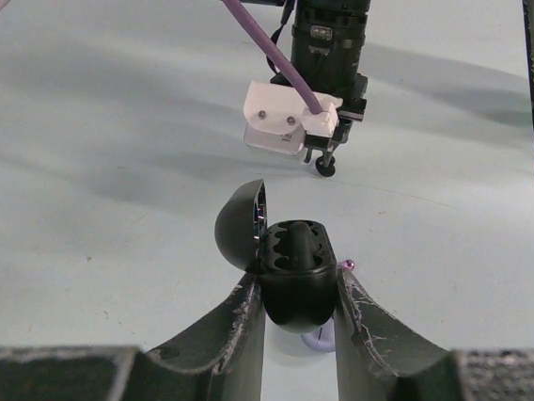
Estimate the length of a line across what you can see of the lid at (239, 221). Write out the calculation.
Physical span ≈ 1.6 cm
Edge pixels: (218, 216), (266, 229)
Span in the image = √((266 - 218)² + (229 - 216)²) = 50 px
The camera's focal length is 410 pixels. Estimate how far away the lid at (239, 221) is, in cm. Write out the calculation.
Depth = focal length × physical span / span in the image = 410 × 1.6 / 50 = 13.1 cm
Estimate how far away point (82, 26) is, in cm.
51.7
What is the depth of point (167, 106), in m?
0.472
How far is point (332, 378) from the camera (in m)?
0.355
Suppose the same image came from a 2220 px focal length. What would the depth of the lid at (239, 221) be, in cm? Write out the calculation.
Depth = focal length × physical span / span in the image = 2220 × 1.6 / 50 = 71.0 cm
